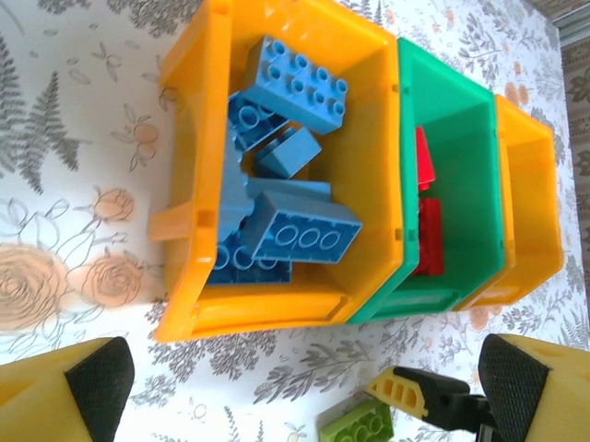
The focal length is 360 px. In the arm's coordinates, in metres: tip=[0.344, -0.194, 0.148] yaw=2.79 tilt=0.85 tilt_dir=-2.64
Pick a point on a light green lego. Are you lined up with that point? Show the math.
Light green lego: at (358, 424)
Spot straight below the gripper: (189, 321)
Offset right in the image ≈ 0.145 m
Offset up in the image ≈ -0.090 m
Image right, in the arm's axes = (cos(yaw), sin(yaw)) = (cos(2.79), sin(2.79)) = (-0.939, 0.344)
Image up, in the arm's axes = (-sin(yaw), cos(yaw)) = (-0.344, -0.939)
Move = offset right · image right + offset up · image up = 0.145 · (-0.939, 0.344) + (-0.090) · (-0.344, -0.939) = (-0.105, 0.134) m
Goal = tip + move = (0.344, -0.194) + (-0.105, 0.134) = (0.239, -0.060) m
Length of the move = √((-0.105)² + 0.134²) = 0.170 m
Lined up (within 0.02 m)? 0.170 ≥ 0.02, so no
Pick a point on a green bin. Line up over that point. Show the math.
Green bin: at (460, 138)
Spot straight below the gripper: (189, 321)
Offset right in the image ≈ 0.221 m
Offset up in the image ≈ 0.132 m
Image right, in the arm's axes = (cos(yaw), sin(yaw)) = (cos(2.79), sin(2.79)) = (-0.939, 0.344)
Image up, in the arm's axes = (-sin(yaw), cos(yaw)) = (-0.344, -0.939)
Move = offset right · image right + offset up · image up = 0.221 · (-0.939, 0.344) + 0.132 · (-0.344, -0.939) = (-0.253, -0.048) m
Goal = tip + move = (0.344, -0.194) + (-0.253, -0.048) = (0.091, -0.242) m
Length of the move = √((-0.253)² + (-0.048)²) = 0.258 m
Lined up to begin with (within 0.02 m)? 0.258 ≥ 0.02, so no
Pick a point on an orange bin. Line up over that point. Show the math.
Orange bin: at (535, 211)
Spot straight below the gripper: (189, 321)
Offset right in the image ≈ 0.345 m
Offset up in the image ≈ 0.082 m
Image right, in the arm's axes = (cos(yaw), sin(yaw)) = (cos(2.79), sin(2.79)) = (-0.939, 0.344)
Image up, in the arm's axes = (-sin(yaw), cos(yaw)) = (-0.344, -0.939)
Move = offset right · image right + offset up · image up = 0.345 · (-0.939, 0.344) + 0.082 · (-0.344, -0.939) = (-0.352, 0.042) m
Goal = tip + move = (0.344, -0.194) + (-0.352, 0.042) = (-0.008, -0.152) m
Length of the move = √((-0.352)² + 0.042²) = 0.354 m
Lined up to begin with (within 0.02 m)? 0.354 ≥ 0.02, so no
